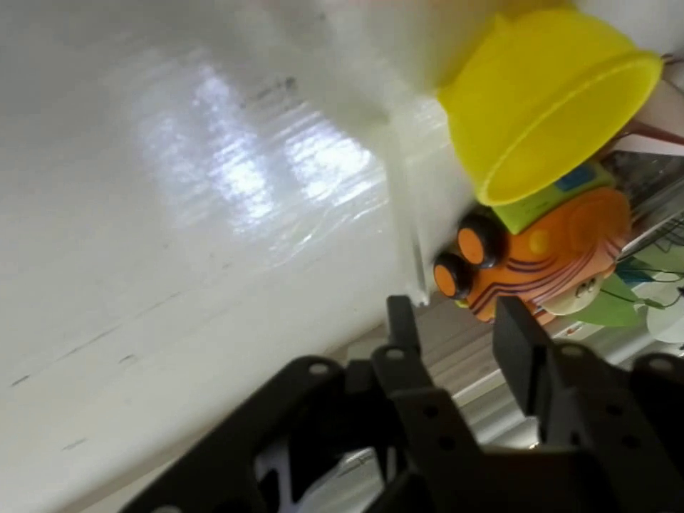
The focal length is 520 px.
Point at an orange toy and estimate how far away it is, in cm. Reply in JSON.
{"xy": [548, 264], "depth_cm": 25.9}
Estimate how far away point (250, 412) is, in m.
0.104
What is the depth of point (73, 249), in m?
0.128
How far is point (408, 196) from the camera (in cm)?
21.2
